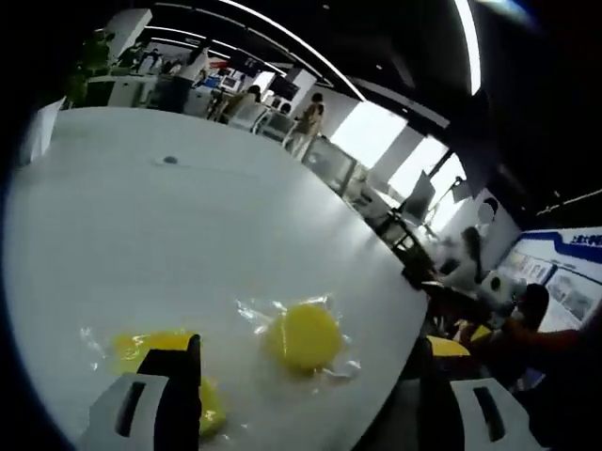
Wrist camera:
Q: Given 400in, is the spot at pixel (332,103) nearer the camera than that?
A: yep
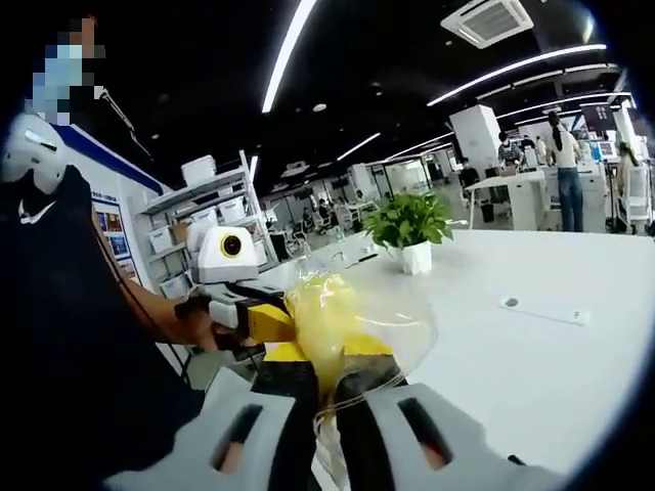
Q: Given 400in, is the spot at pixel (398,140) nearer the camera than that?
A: yep
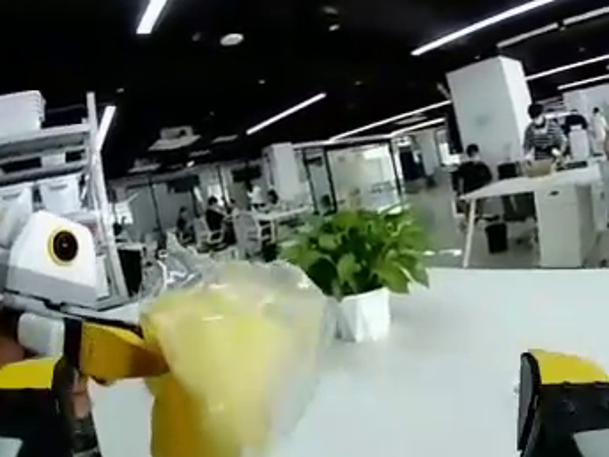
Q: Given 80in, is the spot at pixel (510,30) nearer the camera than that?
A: nope
